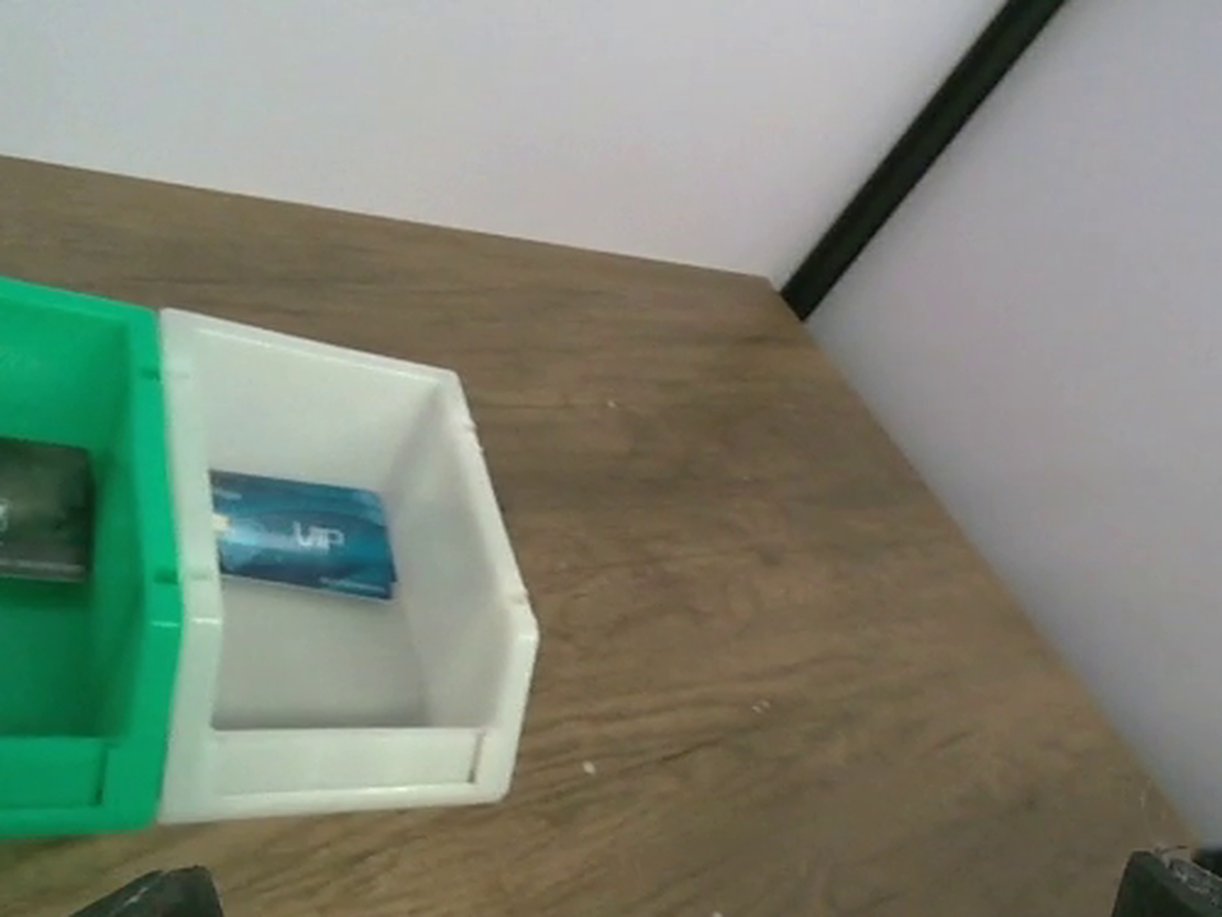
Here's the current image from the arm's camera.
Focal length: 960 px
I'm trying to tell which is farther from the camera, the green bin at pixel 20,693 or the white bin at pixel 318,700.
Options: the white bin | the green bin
the white bin
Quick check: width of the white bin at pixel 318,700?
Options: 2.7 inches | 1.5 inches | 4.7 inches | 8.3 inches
4.7 inches
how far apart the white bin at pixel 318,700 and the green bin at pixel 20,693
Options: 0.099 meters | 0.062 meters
0.099 meters
